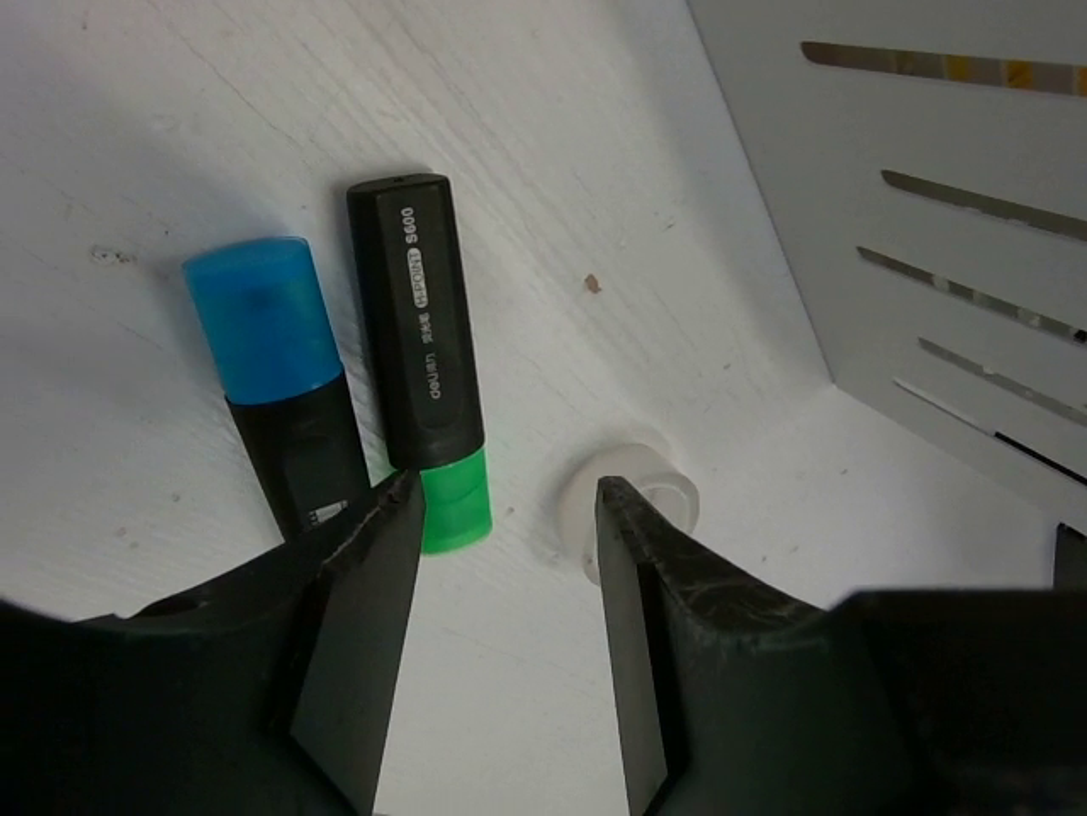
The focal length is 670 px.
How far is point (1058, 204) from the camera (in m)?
0.122
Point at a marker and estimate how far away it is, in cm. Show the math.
Position in the image: (255, 289)
Edge pixels: (229, 402), (340, 365)
Size in pixels = √((340 - 229)² + (402 - 365)²) = 117 px
Physical size ≈ 2.6 cm
Distance = focal length · physical size / size in pixels = 670 · 2.6 / 117 = 14.9 cm
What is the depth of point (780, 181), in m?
0.193
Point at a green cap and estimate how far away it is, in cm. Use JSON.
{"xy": [459, 500], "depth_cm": 19.0}
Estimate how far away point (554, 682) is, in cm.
28.7
